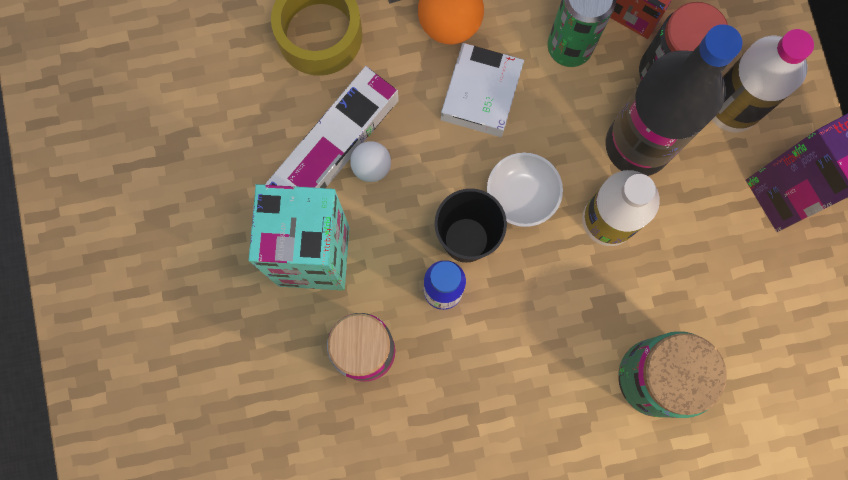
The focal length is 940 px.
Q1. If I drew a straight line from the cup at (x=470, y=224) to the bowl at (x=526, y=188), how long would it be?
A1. About 7.5 cm

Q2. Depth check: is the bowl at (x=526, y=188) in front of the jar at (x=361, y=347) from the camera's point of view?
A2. No

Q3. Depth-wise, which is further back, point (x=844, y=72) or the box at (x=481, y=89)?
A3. Point (x=844, y=72)

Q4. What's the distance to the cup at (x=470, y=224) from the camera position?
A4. About 104.2 cm

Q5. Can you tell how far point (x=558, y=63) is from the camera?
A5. About 107.4 cm

